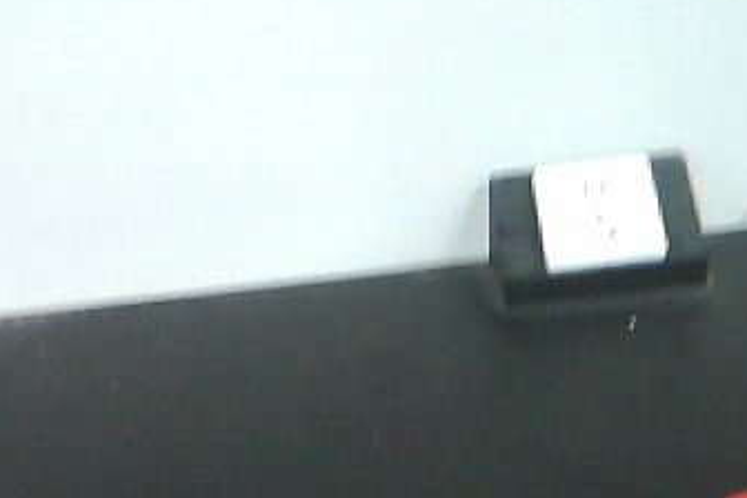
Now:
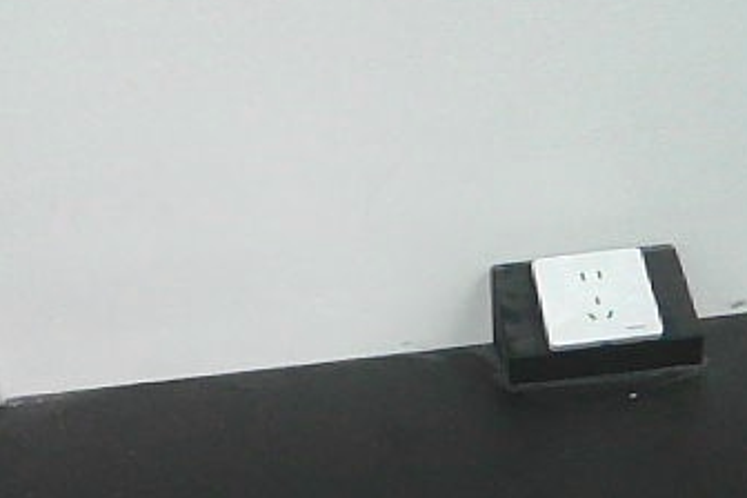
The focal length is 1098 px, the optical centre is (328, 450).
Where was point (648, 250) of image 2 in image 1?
[656, 157]
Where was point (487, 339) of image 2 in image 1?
[484, 255]
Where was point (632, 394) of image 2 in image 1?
[631, 320]
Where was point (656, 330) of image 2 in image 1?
[660, 250]
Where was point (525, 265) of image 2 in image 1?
[525, 179]
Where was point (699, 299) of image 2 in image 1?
[707, 211]
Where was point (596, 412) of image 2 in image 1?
[593, 343]
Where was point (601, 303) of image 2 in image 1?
[603, 220]
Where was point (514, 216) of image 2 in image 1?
[514, 125]
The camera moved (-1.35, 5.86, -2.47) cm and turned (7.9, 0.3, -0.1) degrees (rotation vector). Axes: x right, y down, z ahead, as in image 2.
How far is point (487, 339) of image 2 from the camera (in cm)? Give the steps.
In image 1: (484, 255)
Lens distortion: small
With the camera's turn undone = (484, 255) rotated by (-7.9, -0.3, 0.1) degrees = (476, 409)
Parallax in y = 409 - 339 = 70 px
Pixels from centre = 409 - 450 = -41 px
Depth = (focal length * move down - pixels from centre * move ahead) / parallax = (1098 * 5.86 - (-41) * (-2.47)) / 70 = (6434.28 - 101.27) / 70 = 6333.01 / 70 = 90.5 cm
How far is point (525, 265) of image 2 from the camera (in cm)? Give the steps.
In image 1: (525, 179)
Lens distortion: small
With the camera's turn undone = (525, 179) rotated by (-7.9, -0.3, 0.1) degrees = (515, 336)
Parallax in y = 336 - 265 = 71 px
Pixels from centre = 336 - 450 = -114 px
Depth = (focal length * move down - pixels from centre * move ahead) / parallax = (1098 * 5.86 - (-114) * (-2.47)) / 71 = (6434.28 - 281.58) / 71 = 6152.7 / 71 = 86.7 cm
